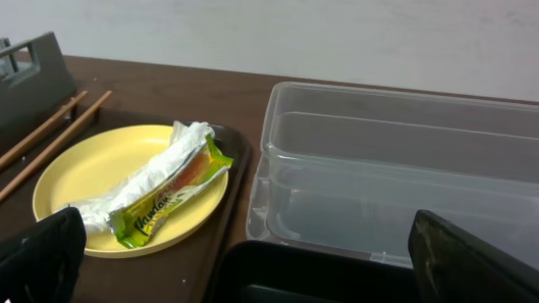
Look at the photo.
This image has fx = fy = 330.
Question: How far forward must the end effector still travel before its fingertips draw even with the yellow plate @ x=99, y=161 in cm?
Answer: 24.5

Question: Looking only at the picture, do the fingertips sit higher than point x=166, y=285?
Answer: yes

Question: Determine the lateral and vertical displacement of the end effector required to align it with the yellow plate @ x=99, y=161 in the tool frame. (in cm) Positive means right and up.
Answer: -16.3, -12.8

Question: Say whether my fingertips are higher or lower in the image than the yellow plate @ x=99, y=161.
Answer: lower

